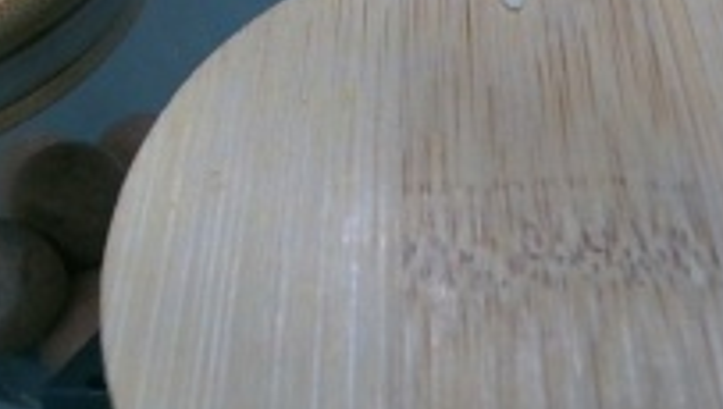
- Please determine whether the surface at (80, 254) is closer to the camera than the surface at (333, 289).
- No.
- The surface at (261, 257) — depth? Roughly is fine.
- 6 cm, roughly.
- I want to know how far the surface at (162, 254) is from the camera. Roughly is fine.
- 7 cm, roughly.
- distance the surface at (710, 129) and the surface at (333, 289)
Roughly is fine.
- Around 4 cm, point to point.
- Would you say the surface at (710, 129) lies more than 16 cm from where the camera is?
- No.
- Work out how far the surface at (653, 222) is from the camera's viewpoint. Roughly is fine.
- I'd estimate 6 cm.
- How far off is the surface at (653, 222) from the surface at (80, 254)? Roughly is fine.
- Roughly 9 cm in a straight line.
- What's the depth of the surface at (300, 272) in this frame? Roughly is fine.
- I'd say 6 cm.
